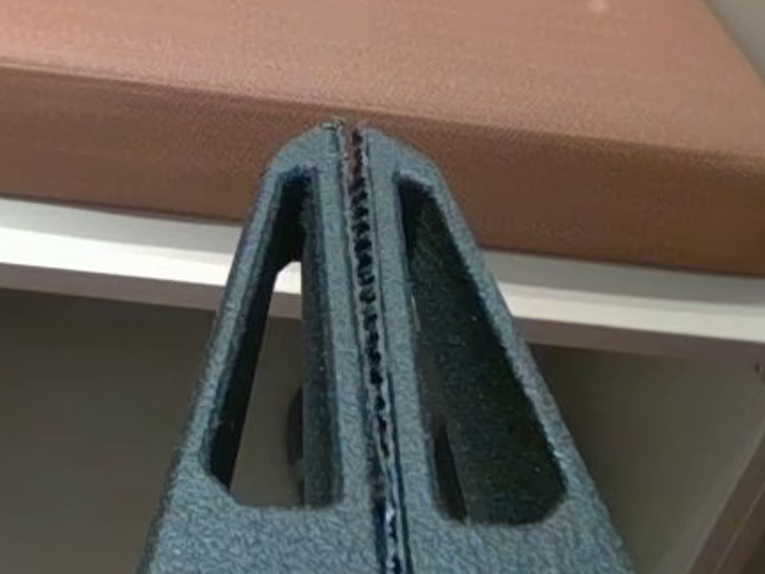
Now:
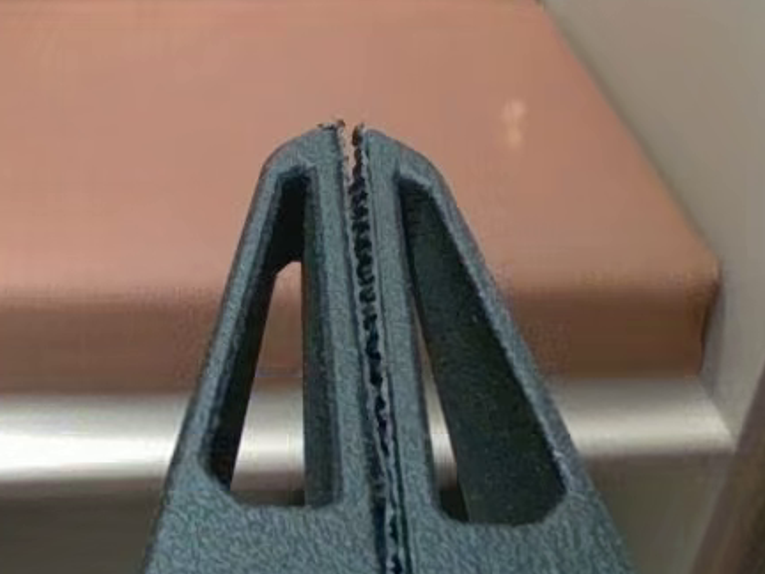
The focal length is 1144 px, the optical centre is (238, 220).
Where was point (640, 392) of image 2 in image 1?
[705, 286]
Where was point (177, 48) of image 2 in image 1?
out of view
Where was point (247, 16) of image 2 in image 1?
out of view
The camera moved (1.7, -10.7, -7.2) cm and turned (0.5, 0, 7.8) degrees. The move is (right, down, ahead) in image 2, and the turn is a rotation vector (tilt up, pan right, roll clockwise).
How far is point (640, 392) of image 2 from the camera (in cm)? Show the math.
Same point in image 1: (705, 286)
Lens distortion: small
With the camera's turn undone = (705, 286) rotated by (-0.5, 0, -7.8) degrees = (710, 232)
Parallax in y = 232 - 392 = -160 px
Pixels from centre = 232 - 220 = 12 px
Depth = (focal length * move down - pixels from centre * move ahead) / parallax = (1144 * (-10.7) - 12 * (-7.2)) / (-160) = (-12240.8 - (-86.4)) / (-160) = -12154.4 / (-160) = 76.0 cm
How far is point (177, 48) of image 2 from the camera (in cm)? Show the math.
Same point in image 1: out of view, so can't triangulate
Estimated depth ~ 94.5 cm
